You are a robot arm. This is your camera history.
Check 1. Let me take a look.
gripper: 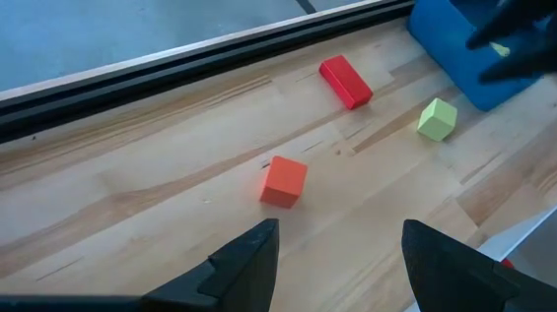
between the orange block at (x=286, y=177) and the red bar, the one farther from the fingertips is the red bar.
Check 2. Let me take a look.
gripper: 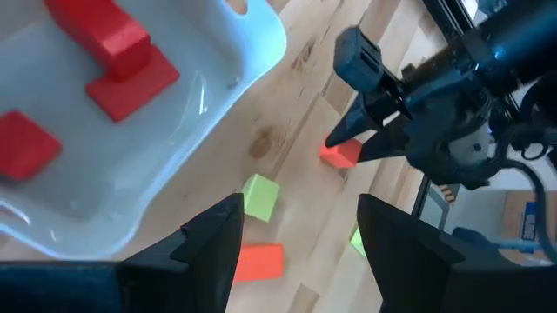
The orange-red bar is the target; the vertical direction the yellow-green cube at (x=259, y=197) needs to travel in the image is down.
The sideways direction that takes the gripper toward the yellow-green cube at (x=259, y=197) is left.
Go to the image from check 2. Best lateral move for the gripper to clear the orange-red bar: right.
